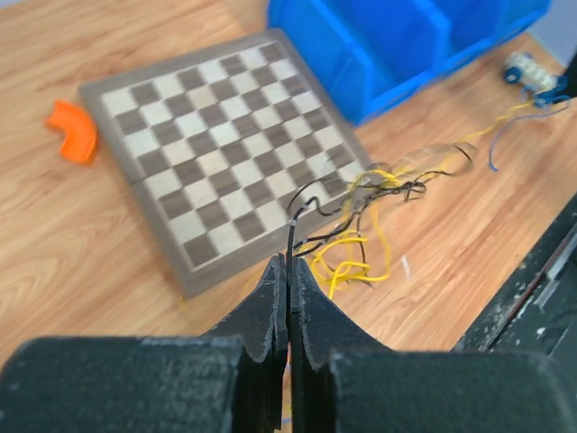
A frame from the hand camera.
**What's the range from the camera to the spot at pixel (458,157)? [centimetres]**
59.1 centimetres

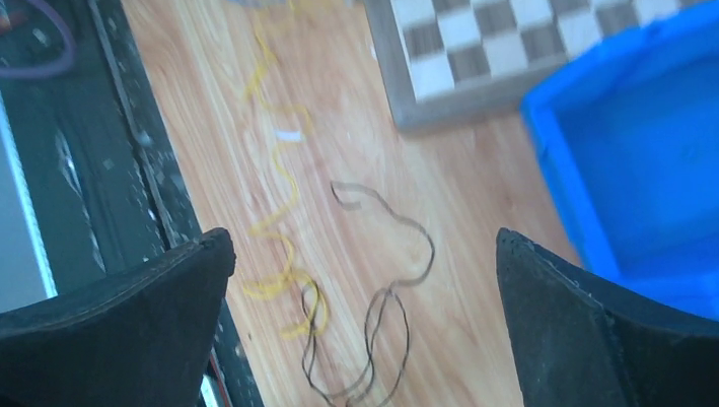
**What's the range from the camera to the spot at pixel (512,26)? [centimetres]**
33.8 centimetres

